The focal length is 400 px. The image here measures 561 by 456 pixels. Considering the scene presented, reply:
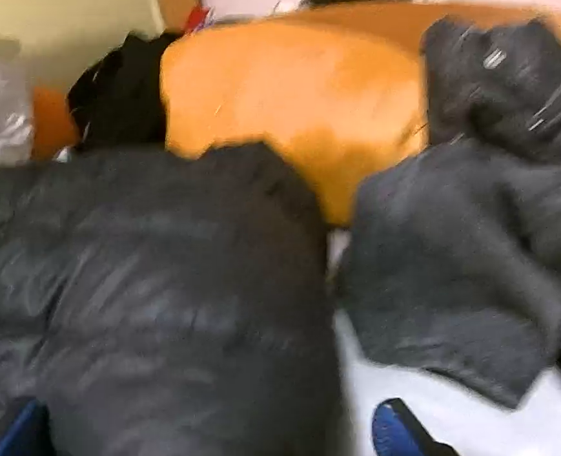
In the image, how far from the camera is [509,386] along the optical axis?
177 millimetres

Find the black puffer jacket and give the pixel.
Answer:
(122, 342)

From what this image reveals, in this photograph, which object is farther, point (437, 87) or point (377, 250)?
point (437, 87)

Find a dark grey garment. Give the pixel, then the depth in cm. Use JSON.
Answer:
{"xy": [503, 252], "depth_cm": 17.4}

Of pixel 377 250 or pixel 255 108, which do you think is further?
pixel 255 108

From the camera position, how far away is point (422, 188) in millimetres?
197

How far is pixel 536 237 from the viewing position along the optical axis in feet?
0.65

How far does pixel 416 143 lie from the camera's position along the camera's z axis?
301mm

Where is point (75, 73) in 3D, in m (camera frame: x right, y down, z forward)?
(-0.478, -0.401, 0.828)

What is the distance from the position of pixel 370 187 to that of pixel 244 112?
0.849 feet

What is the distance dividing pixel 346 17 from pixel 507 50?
0.29m

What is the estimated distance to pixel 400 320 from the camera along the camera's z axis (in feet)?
0.73

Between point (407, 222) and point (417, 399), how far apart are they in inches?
3.80

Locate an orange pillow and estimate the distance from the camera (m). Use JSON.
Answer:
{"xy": [296, 90], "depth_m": 0.372}

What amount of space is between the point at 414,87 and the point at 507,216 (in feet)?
0.48

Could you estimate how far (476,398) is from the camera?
7.41 inches

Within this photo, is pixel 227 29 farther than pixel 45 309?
Yes

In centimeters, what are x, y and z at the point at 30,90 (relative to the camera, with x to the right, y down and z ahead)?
(-39.2, -24.3, 52.8)

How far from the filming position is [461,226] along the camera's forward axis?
0.603 feet

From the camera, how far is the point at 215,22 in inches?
32.10
